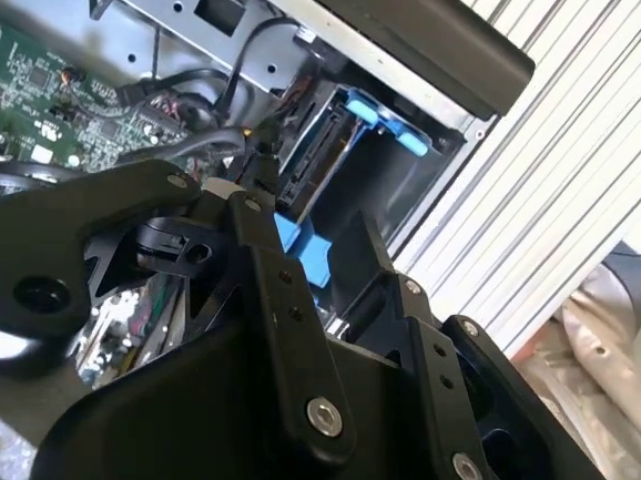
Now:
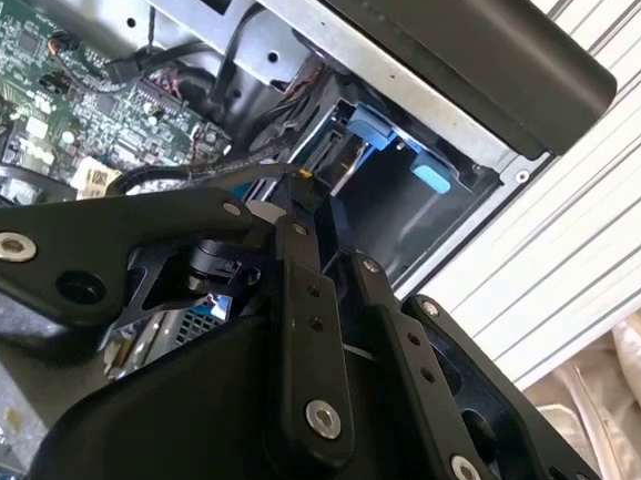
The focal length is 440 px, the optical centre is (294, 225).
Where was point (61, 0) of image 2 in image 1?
[70, 41]
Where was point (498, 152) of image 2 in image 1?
[460, 117]
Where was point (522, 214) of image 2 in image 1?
[475, 207]
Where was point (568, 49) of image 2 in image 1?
[498, 39]
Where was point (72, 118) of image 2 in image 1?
[77, 143]
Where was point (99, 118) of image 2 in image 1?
[102, 142]
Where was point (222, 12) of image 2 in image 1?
[230, 34]
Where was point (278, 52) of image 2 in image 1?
[276, 64]
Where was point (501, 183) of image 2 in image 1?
[465, 141]
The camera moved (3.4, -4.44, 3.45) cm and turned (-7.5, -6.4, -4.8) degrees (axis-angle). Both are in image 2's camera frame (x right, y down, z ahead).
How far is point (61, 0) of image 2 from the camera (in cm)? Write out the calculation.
Match in image 1: (70, 41)
Lens distortion: small
Corrected for the turn = (70, 41) rotated by (7.5, 6.4, 4.8) degrees = (135, -37)
Parallax in x = 135 - 61 = 74 px
Pixels from centre = 135 - 294 = -159 px
Depth = (focal length · move right - pixels from centre · move ahead) / parallax = (440 · 3.4 - (-159) · 3.45) / 74 = (1496 - (-548.55)) / 74 = 2044.55 / 74 = 27.6 cm
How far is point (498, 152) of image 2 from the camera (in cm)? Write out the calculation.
Match in image 1: (460, 117)
Lens distortion: small
Corrected for the turn = (460, 117) rotated by (7.5, 6.4, 4.8) degrees = (539, 64)
Parallax in y = 64 - 152 = -88 px
Pixels from centre = 64 - 225 = -161 px
Depth = (focal length · move down - pixels from centre · move ahead) / parallax = (440 · (-4.44) - (-161) · 3.45) / (-88) = (-1953.6 - (-555.45)) / (-88) = -1398.15 / (-88) = 15.9 cm
